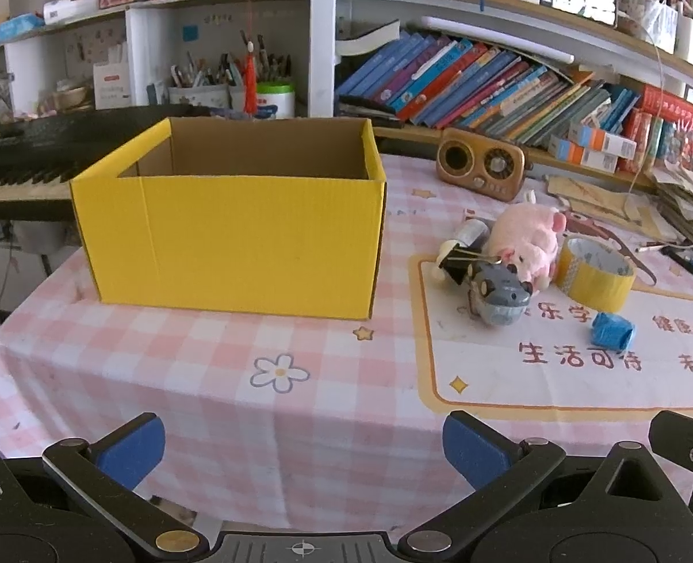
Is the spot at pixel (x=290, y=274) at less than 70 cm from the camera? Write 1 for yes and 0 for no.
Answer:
1
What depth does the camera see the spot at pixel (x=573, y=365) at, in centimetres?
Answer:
31.9 cm.
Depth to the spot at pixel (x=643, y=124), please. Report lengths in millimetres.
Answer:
728 mm.
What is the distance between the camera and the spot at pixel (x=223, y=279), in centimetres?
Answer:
32.4 cm.
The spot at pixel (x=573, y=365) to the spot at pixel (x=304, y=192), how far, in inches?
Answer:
10.0 in.
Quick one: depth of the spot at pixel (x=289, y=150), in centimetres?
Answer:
47.2 cm.
